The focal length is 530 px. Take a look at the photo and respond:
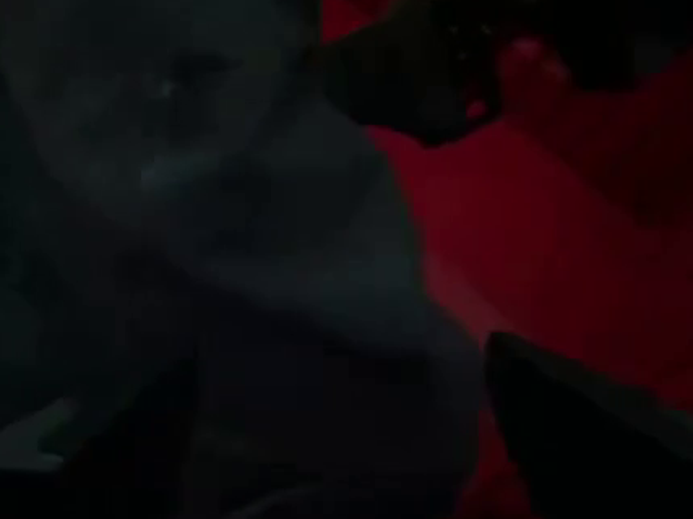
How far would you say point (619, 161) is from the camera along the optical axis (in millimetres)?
424

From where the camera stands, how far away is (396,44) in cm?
18.4

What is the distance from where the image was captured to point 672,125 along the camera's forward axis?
38.2cm

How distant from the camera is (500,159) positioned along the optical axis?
0.449 m

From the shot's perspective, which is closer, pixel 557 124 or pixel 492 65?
pixel 492 65

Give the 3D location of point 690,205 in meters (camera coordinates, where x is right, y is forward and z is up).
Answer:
(0.244, 0.395, 0.039)

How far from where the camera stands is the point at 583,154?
1.447 ft

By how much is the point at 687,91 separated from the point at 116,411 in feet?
1.359

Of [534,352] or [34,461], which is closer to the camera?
[34,461]

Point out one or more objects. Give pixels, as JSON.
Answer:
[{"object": "rumpled grey cloth", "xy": [184, 261]}]

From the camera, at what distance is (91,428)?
62 mm

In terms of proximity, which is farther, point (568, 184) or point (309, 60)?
point (568, 184)

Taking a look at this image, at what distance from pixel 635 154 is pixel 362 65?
31.6 cm

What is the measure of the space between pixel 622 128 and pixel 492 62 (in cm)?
25.8

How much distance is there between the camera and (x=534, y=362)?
91 mm

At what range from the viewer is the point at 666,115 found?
0.383 m

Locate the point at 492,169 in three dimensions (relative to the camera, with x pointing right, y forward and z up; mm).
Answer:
(118, 442, 74)

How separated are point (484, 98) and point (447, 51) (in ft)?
0.087
